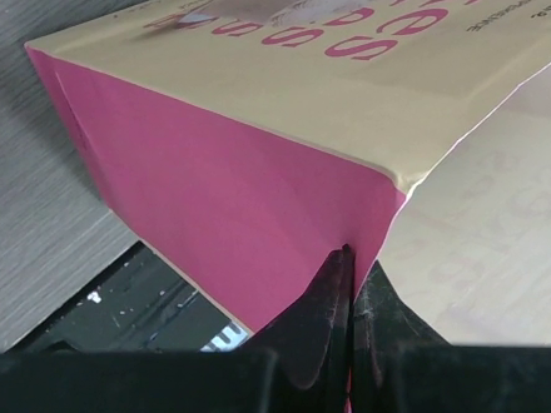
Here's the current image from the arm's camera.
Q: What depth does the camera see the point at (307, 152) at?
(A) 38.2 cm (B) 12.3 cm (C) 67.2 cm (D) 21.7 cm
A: (B) 12.3 cm
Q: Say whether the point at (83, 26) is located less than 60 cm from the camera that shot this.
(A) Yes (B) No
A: (A) Yes
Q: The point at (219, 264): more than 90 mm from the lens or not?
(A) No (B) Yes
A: (B) Yes
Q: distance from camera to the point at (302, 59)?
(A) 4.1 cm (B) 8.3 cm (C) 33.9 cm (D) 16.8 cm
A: (D) 16.8 cm
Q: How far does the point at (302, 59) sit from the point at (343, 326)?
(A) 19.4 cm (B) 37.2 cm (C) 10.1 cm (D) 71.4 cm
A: (C) 10.1 cm
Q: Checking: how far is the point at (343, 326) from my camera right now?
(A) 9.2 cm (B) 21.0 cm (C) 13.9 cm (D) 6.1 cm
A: (A) 9.2 cm
